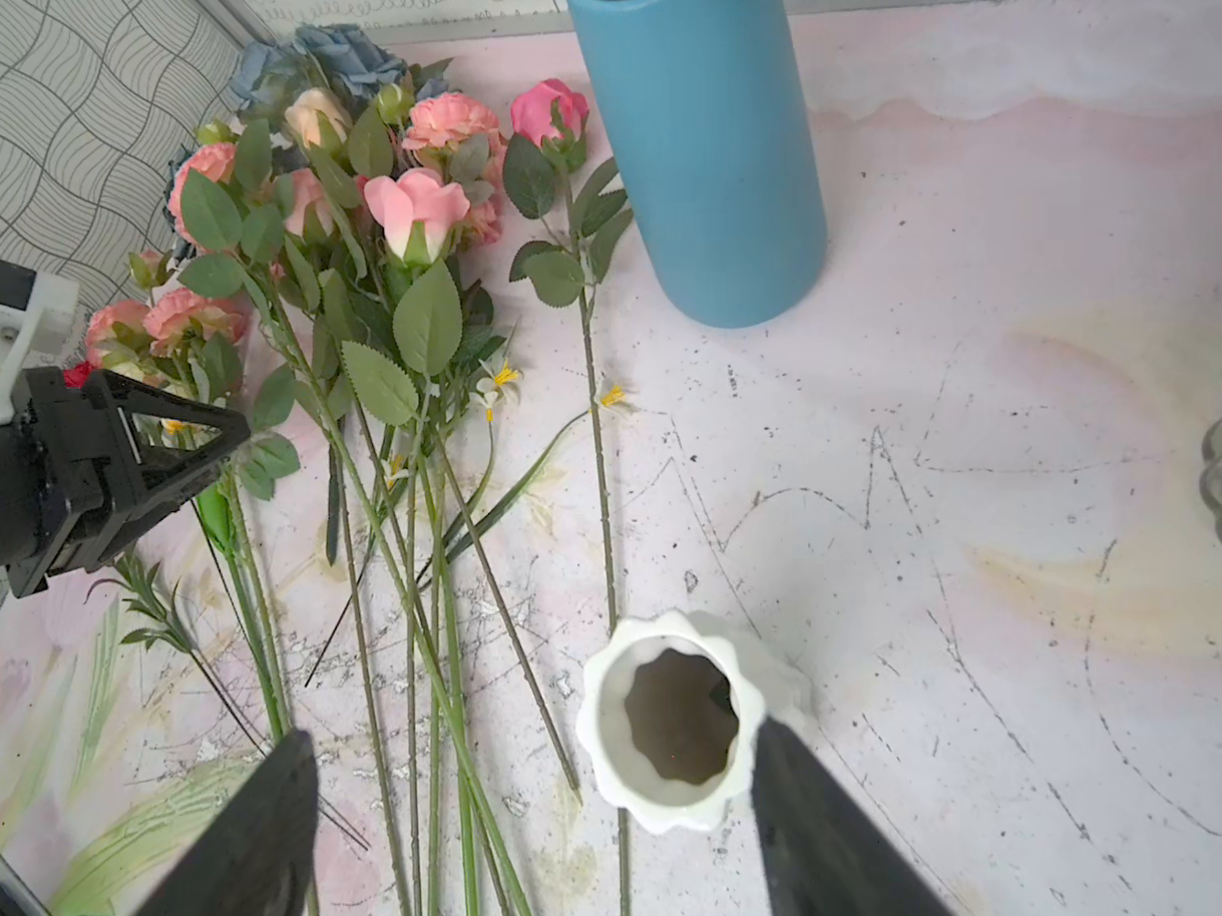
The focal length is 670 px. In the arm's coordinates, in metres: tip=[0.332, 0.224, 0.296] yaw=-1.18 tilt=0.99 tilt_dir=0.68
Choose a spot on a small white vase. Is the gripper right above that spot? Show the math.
Small white vase: pixel (659, 716)
Where the gripper would land: (695, 756)
Offset right in the image ≈ -0.009 m
Offset up in the image ≈ 0.010 m
Image right, in the arm's axes = (cos(yaw), sin(yaw)) = (cos(-1.18), sin(-1.18)) = (0.381, -0.925)
Image up, in the arm's axes = (-sin(yaw), cos(yaw)) = (0.925, 0.381)
Move = offset right * image right + offset up * image up = -0.009 * (0.381, -0.925) + 0.010 * (0.925, 0.381) = (0.006, 0.012) m
New position = tip + move = (0.332, 0.224) + (0.006, 0.012) = (0.338, 0.236) m
Length of the move = sqrt(0.006^2 + 0.012^2) = 0.013 m
Lined up (within 0.02 m)? 0.013 < 0.02, so yes
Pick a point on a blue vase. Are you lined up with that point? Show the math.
Blue vase: pixel (686, 48)
Where the gripper would land: (695, 756)
Offset right in the image ≈ 0.028 m
Offset up in the image ≈ 0.209 m
Image right, in the arm's axes = (cos(yaw), sin(yaw)) = (cos(-1.18), sin(-1.18)) = (0.381, -0.925)
Image up, in the arm's axes = (-sin(yaw), cos(yaw)) = (0.925, 0.381)
Move = offset right * image right + offset up * image up = 0.028 * (0.381, -0.925) + 0.209 * (0.925, 0.381) = (0.204, 0.054) m
New position = tip + move = (0.332, 0.224) + (0.204, 0.054) = (0.536, 0.278) m
Length of the move = sqrt(0.204^2 + 0.054^2) = 0.211 m
Lined up (within 0.02 m)? 0.211 >= 0.02, so no
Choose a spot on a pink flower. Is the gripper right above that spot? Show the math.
Pink flower: pixel (411, 198)
Where the gripper would land: (695, 756)
Offset right in the image ≈ -0.155 m
Offset up in the image ≈ 0.283 m
Image right, in the arm's axes = (cos(yaw), sin(yaw)) = (cos(-1.18), sin(-1.18)) = (0.381, -0.925)
Image up, in the arm's axes = (-sin(yaw), cos(yaw)) = (0.925, 0.381)
Move = offset right * image right + offset up * image up = -0.155 * (0.381, -0.925) + 0.283 * (0.925, 0.381) = (0.203, 0.251) m
New position = tip + move = (0.332, 0.224) + (0.203, 0.251) = (0.535, 0.475) m
Length of the move = sqrt(0.203^2 + 0.251^2) = 0.323 m
Lined up (within 0.02 m)? 0.323 >= 0.02, so no
